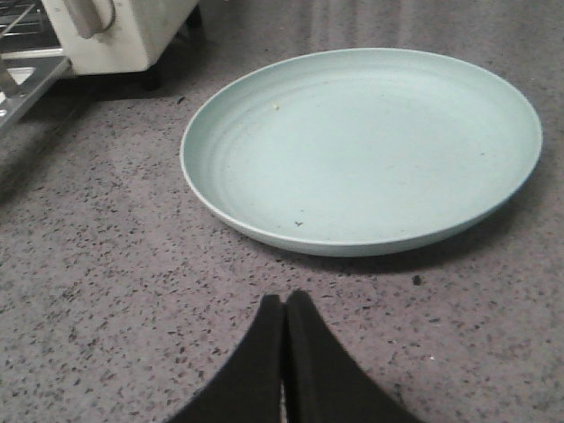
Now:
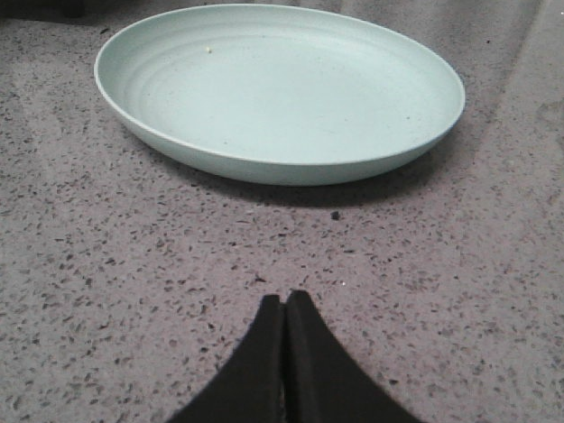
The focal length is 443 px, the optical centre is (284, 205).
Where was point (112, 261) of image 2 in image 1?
[218, 350]
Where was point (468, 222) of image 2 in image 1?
[557, 272]
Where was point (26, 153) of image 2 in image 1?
[133, 245]
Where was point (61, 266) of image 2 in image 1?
[177, 360]
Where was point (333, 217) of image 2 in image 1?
[414, 282]
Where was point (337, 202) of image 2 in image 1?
[416, 264]
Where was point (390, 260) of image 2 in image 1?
[477, 327]
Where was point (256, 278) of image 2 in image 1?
hidden
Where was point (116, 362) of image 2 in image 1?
out of view
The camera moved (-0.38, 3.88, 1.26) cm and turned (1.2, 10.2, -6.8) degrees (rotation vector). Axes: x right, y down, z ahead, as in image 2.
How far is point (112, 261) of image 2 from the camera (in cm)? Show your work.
Match in image 1: (218, 350)
Lens distortion: small
With the camera's turn undone = (218, 350) rotated by (-1.2, -10.2, 6.8) degrees = (115, 353)
Shift in y = 353 − 261 = 92 px
Pixels from centre = 353 − 205 = 148 px
Depth = (focal length × move down − pixels from centre × move ahead) ÷ shift = (443 × 3.88 − 148 × 1.26) ÷ 92 = (1718.84 − 186.48) ÷ 92 = 1532.36 ÷ 92 = 16.7 cm
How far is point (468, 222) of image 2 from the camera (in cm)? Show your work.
Match in image 1: (557, 272)
Lens distortion: small
With the camera's turn undone = (557, 272) rotated by (-1.2, -10.2, 6.8) degrees = (450, 300)
Shift in y = 300 − 222 = 78 px
Pixels from centre = 300 − 205 = 95 px
Depth = (focal length × move down − pixels from centre × move ahead) ÷ shift = (443 × 3.88 − 95 × 1.26) ÷ 78 = (1718.84 − 119.7) ÷ 78 = 1599.14 ÷ 78 = 20.5 cm
